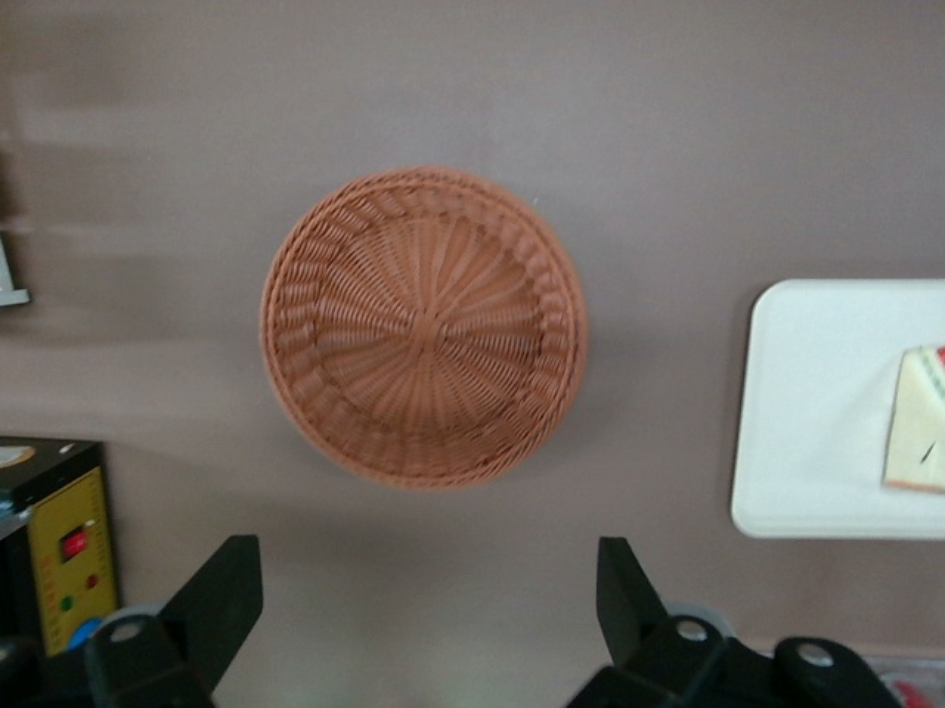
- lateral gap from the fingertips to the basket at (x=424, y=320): Left: 4 cm
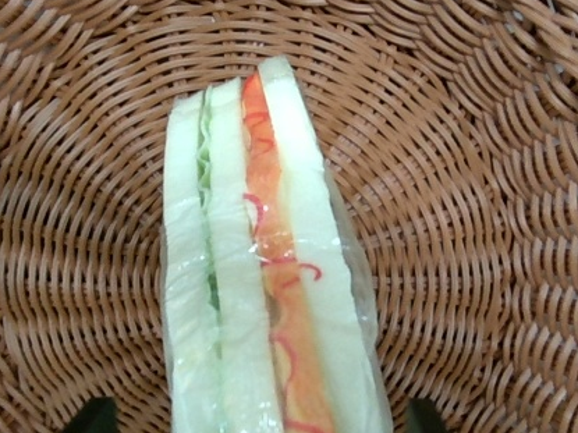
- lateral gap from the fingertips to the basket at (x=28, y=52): Left: 9 cm
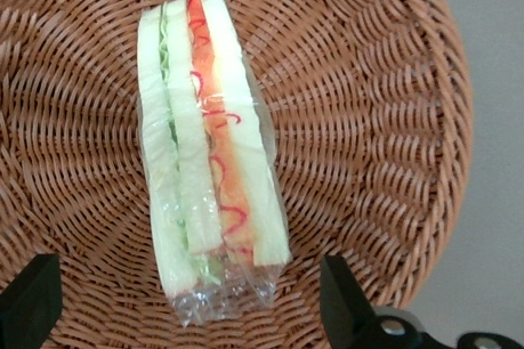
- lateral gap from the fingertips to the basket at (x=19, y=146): Left: 11 cm
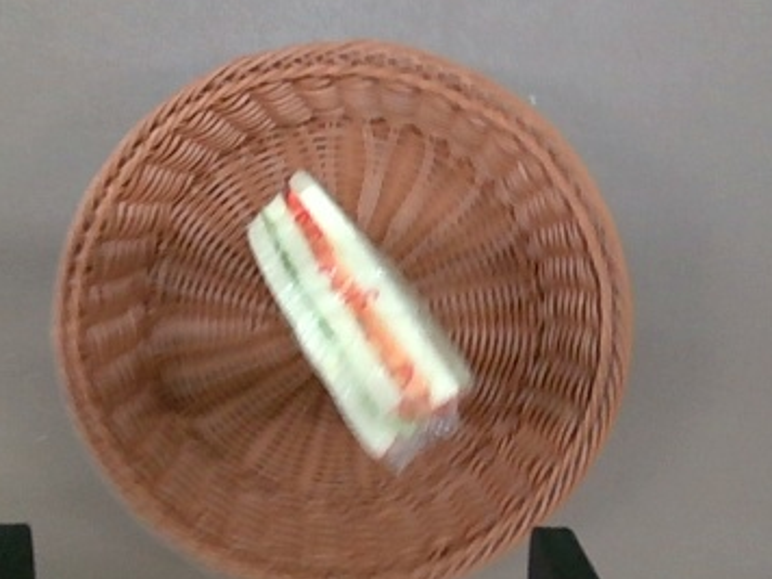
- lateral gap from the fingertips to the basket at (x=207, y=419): Left: 7 cm
